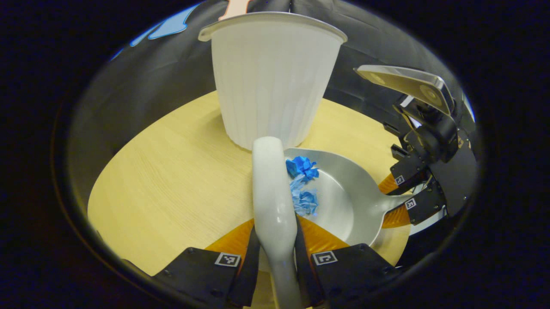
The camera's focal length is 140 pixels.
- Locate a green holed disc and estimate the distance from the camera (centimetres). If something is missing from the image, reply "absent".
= absent
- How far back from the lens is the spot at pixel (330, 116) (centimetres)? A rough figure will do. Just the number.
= 43
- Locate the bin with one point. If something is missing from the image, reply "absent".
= (270, 81)
